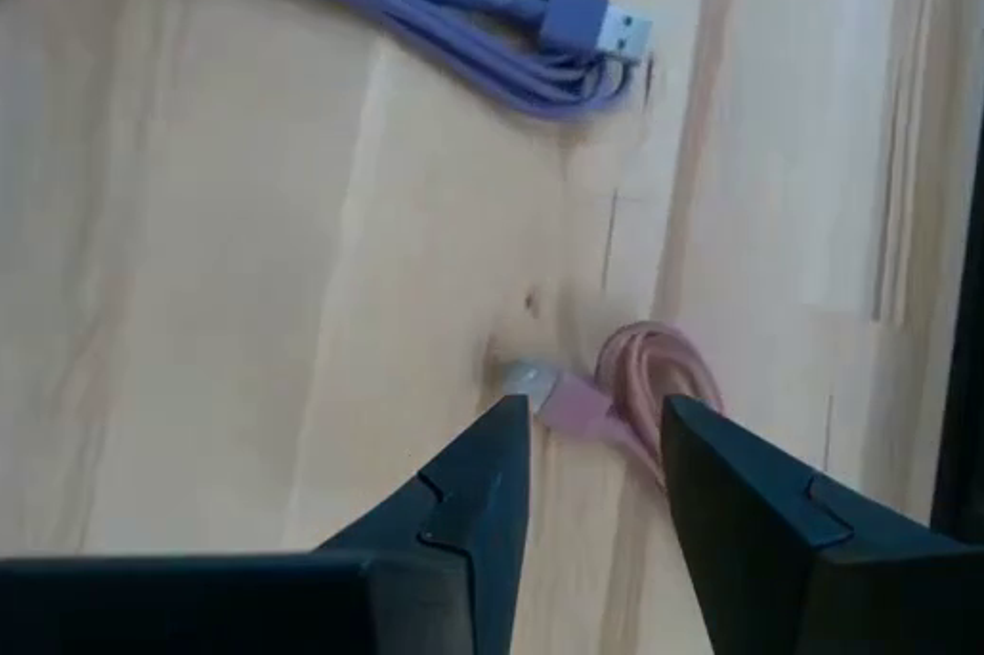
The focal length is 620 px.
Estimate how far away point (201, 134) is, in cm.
15.7
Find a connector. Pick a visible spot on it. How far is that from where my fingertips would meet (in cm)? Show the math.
Where the fingertips would meet: pixel (603, 420), depth ≈ 10.9 cm
Connector: pixel (591, 27), depth ≈ 15.6 cm
Ahead = object depth - fingertip depth = 15.6 - 10.9 = 4.7 cm
Right of the fingertips ≈ 0.1 cm
Down from the fingertips ≈ -9.1 cm
Straight-line distance = sqrt(ahead^2 + right^2 + down^2) = sqrt(4.7^2 + 0.1^2 + (-9.1)^2) = 10.2 cm
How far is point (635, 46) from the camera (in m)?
0.161
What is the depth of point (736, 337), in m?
0.176
